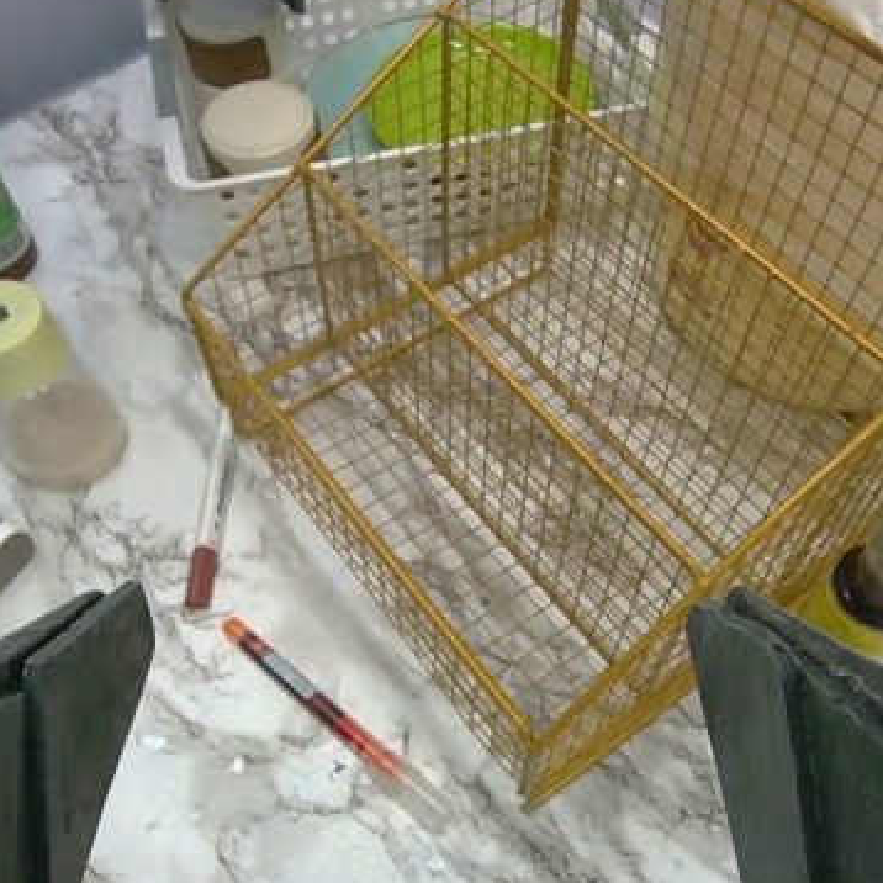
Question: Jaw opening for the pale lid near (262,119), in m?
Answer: 0.064

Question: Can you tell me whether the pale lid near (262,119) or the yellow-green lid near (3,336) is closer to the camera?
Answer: yellow-green lid

